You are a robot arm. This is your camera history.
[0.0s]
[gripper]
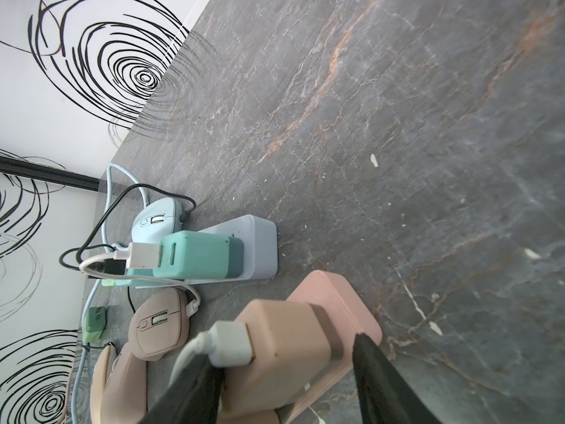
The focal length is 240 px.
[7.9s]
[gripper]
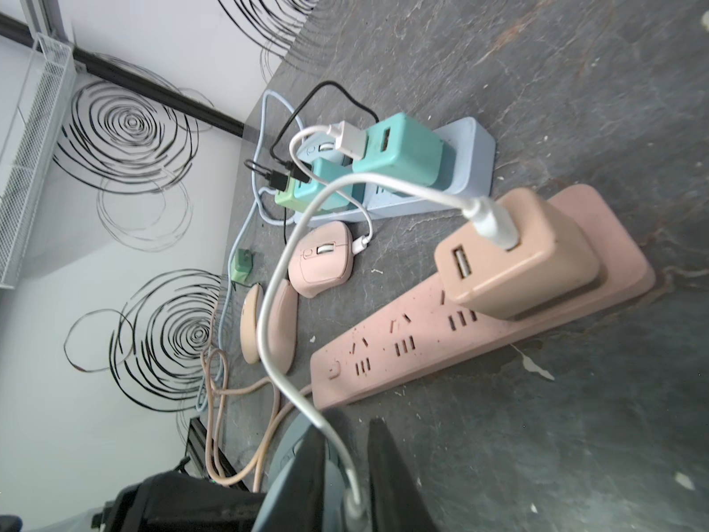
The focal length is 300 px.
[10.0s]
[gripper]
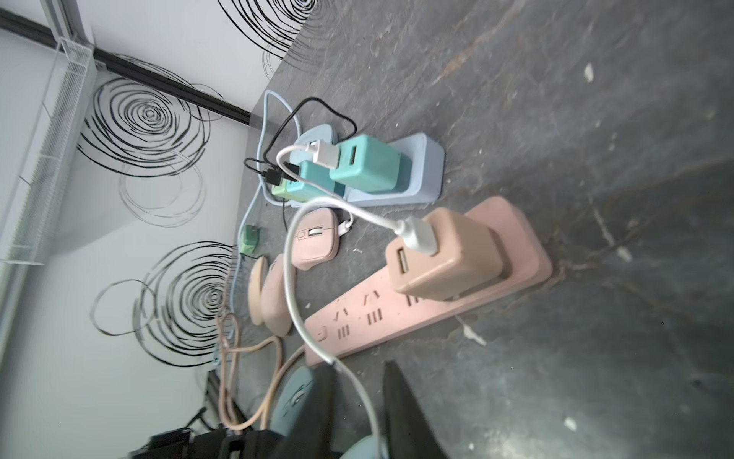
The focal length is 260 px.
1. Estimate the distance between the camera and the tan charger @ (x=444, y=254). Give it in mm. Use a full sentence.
The z-distance from the camera to the tan charger @ (x=444, y=254) is 102 mm.
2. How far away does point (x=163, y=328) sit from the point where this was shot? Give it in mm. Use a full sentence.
The estimated depth of point (x=163, y=328) from the camera is 662 mm.
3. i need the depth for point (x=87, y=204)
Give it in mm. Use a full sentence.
Seen from the camera, point (x=87, y=204) lies at a depth of 609 mm.
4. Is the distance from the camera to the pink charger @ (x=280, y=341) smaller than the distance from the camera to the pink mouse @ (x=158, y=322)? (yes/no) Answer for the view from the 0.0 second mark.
yes
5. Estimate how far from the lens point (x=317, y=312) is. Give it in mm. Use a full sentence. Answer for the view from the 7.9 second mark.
Seen from the camera, point (x=317, y=312) lies at a depth of 326 mm.
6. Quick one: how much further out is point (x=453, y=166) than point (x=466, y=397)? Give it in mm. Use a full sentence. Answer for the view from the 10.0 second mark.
The distance from the camera to point (x=453, y=166) exceeds that to point (x=466, y=397) by 33 mm.
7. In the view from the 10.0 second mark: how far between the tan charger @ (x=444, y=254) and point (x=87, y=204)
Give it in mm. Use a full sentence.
distance from the tan charger @ (x=444, y=254) to point (x=87, y=204) is roughly 850 mm
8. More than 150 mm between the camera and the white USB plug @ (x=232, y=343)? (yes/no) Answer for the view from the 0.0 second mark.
no
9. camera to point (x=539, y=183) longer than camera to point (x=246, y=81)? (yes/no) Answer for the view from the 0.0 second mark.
no
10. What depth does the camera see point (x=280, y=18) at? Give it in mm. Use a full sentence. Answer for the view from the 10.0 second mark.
The distance from the camera to point (x=280, y=18) is 558 mm.
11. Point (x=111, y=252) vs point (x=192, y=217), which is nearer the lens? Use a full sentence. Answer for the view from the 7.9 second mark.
Between point (x=111, y=252) and point (x=192, y=217), the one closer to the camera is point (x=111, y=252).
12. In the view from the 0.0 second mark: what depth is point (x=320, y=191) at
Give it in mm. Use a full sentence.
The distance between the lens and point (x=320, y=191) is 170 mm.
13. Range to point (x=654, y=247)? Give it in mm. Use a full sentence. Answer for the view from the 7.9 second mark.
The distance between the lens and point (x=654, y=247) is 123 mm.
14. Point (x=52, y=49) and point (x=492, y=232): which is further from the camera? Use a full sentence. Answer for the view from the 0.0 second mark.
Seen from the camera, of point (x=52, y=49) and point (x=492, y=232) the further one is point (x=52, y=49).
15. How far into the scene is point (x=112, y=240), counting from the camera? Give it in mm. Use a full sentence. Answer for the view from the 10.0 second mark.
The distance between the lens and point (x=112, y=240) is 626 mm.
